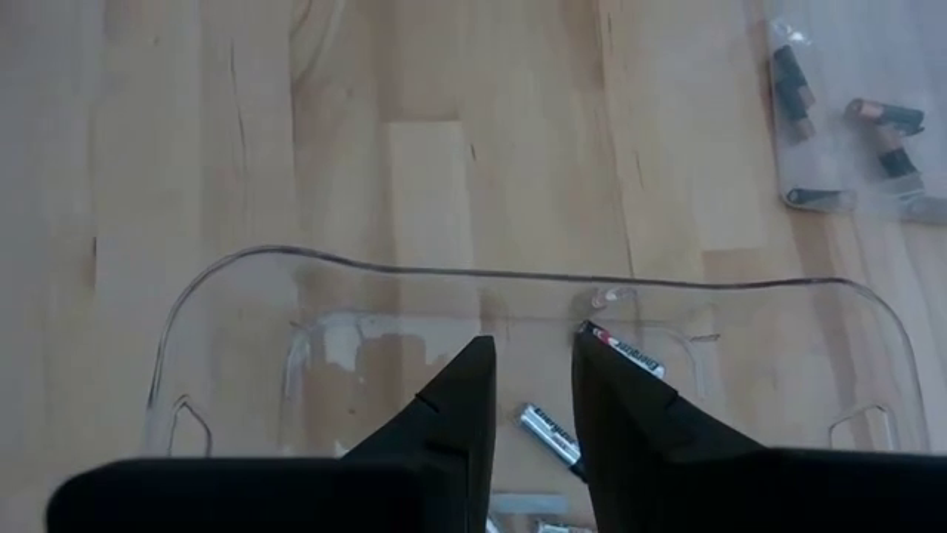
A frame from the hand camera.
Q1. Am I, at my fingertips, closer than 30 cm to the small battery at [537, 422]?
A1. Yes.

